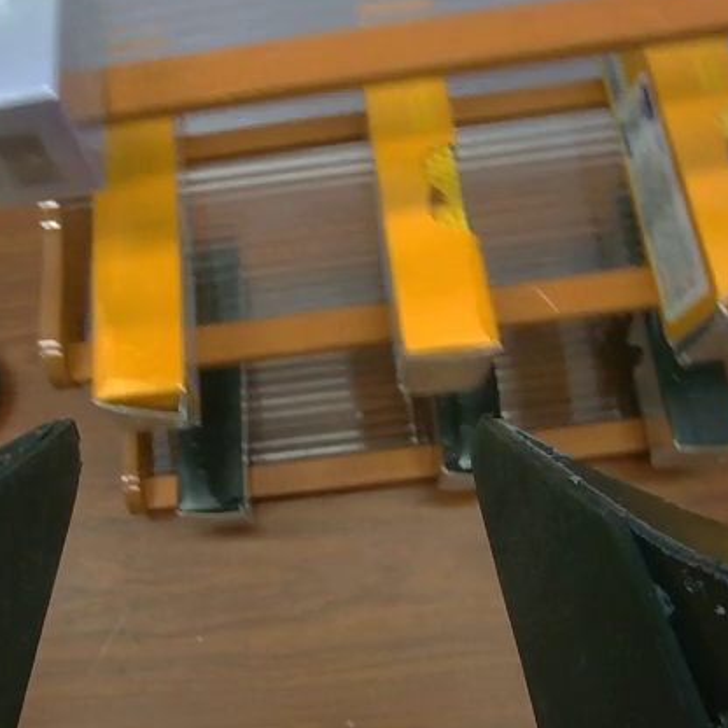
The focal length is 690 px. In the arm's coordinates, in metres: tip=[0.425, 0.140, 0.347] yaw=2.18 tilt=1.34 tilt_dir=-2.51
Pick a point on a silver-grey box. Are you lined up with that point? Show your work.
Silver-grey box: pixel (30, 147)
Going straight down, the gripper lands at: (331, 603)
Gap right in the picture ≈ -0.071 m
Gap up in the picture ≈ 0.092 m
Picture right, in the arm's axes = (cos(yaw), sin(yaw)) = (cos(2.18), sin(2.18)) = (-0.572, 0.820)
Picture up, in the arm's axes = (-sin(yaw), cos(yaw)) = (-0.820, -0.572)
Move = gap right × picture right + gap up × picture up = -0.071 × (-0.572, 0.820) + 0.092 × (-0.820, -0.572) = (-0.035, -0.111) m
Target = tip + move = (0.425, 0.140) + (-0.035, -0.111) = (0.390, 0.029) m
Distance to move = √((-0.035)² + (-0.111)²) = 0.116 m
Lined up (within 0.02 m)? 0.116 ≥ 0.02, so no
